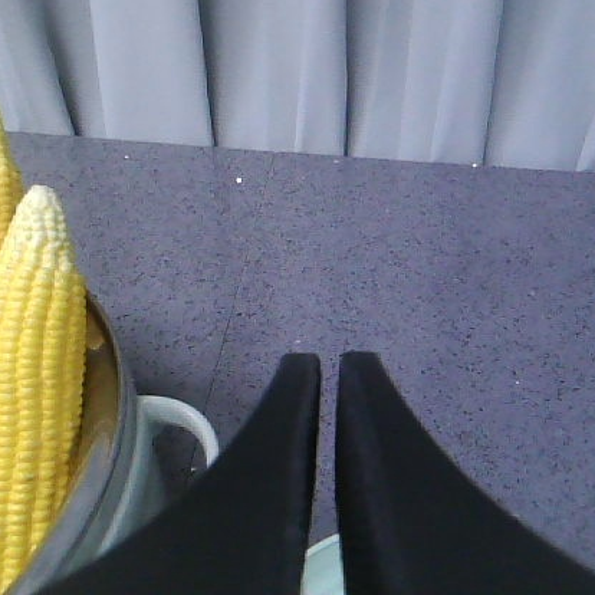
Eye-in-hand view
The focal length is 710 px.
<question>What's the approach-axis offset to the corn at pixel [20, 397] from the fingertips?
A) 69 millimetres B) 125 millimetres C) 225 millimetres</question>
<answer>B)</answer>
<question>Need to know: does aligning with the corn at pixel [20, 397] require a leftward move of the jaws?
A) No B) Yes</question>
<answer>B)</answer>
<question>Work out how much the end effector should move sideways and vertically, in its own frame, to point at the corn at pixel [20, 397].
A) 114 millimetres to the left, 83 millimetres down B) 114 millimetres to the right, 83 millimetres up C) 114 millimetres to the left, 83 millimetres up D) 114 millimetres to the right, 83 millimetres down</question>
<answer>A)</answer>
